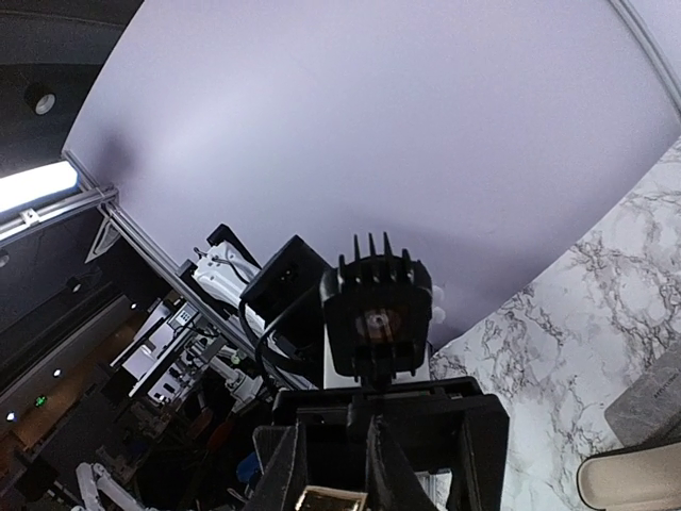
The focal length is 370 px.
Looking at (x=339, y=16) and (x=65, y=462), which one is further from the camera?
(x=65, y=462)

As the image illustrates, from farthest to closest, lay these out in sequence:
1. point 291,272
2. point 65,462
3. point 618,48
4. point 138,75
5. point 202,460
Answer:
point 202,460 → point 65,462 → point 138,75 → point 618,48 → point 291,272

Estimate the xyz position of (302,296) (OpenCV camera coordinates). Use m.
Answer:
(-0.017, 0.026, 0.219)

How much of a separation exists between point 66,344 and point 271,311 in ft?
17.868

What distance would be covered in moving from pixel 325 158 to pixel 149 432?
328.0cm

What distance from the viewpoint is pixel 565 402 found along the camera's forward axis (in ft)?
1.150

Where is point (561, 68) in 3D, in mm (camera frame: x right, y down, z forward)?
(400, -321, 498)

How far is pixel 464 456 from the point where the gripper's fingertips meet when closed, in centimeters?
7.3

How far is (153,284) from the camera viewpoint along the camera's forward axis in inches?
36.14

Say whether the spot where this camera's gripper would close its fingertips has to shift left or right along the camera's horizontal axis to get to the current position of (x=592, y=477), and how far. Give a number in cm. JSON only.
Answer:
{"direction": "right", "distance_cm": 23.2}

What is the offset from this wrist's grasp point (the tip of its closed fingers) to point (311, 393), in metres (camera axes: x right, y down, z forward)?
(-0.011, 0.017, 0.077)

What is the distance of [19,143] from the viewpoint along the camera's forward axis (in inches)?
74.70

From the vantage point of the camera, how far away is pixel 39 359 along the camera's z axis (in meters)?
3.659

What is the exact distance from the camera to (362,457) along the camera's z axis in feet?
0.544

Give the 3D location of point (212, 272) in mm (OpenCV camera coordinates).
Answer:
(-140, 22, 416)

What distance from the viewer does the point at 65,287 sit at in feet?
12.740

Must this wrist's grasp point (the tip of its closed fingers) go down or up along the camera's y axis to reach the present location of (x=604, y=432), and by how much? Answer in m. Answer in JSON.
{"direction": "down", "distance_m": 0.133}

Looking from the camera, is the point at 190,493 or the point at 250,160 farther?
the point at 190,493

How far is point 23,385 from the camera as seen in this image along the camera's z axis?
3466 millimetres

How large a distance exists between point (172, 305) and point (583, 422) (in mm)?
4281

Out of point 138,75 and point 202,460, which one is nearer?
point 138,75

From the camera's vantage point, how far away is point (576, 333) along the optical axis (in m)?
0.414

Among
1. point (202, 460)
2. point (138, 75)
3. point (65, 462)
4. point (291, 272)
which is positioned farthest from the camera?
point (202, 460)

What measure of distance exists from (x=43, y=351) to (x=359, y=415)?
17.707 feet

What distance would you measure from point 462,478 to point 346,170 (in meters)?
0.557

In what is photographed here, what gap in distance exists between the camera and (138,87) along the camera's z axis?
63.6cm

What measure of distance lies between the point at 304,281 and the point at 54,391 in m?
5.989
